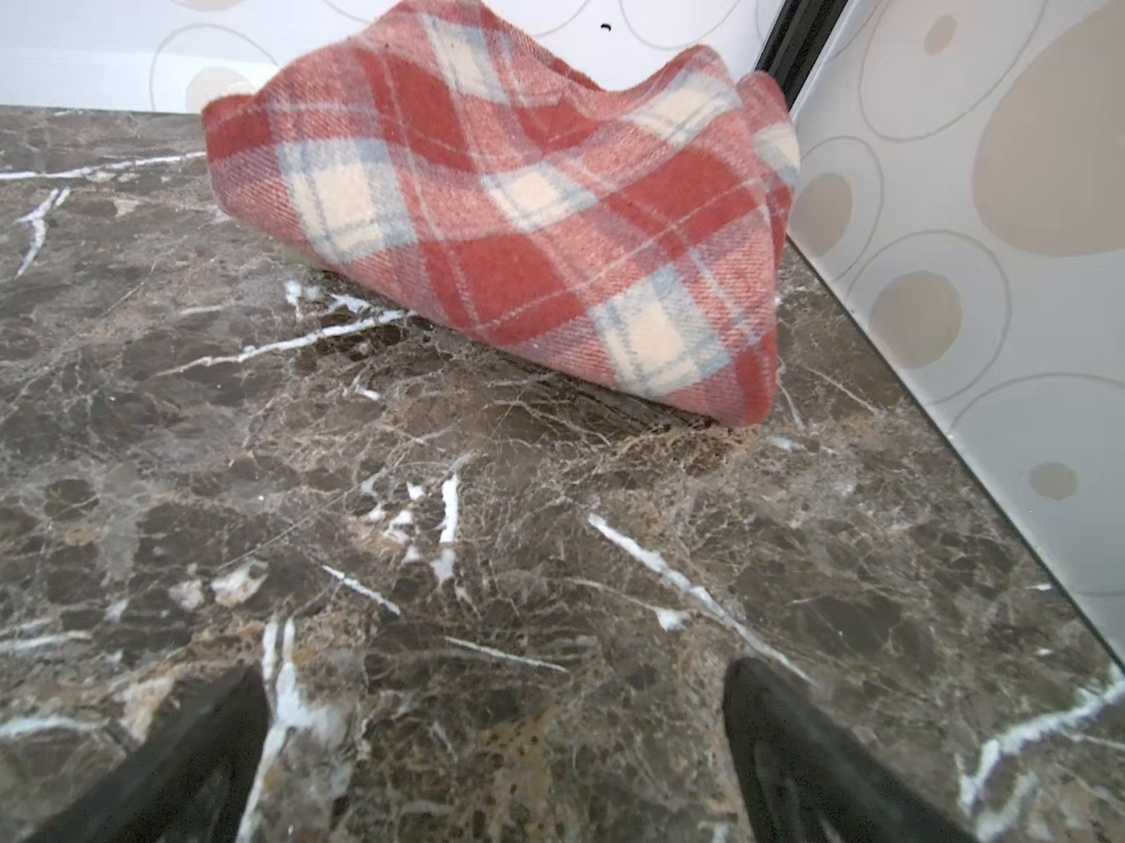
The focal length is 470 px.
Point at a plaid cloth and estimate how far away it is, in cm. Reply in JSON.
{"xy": [564, 215], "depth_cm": 21.3}
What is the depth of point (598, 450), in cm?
19.8
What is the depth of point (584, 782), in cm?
13.3
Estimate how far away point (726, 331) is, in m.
0.185
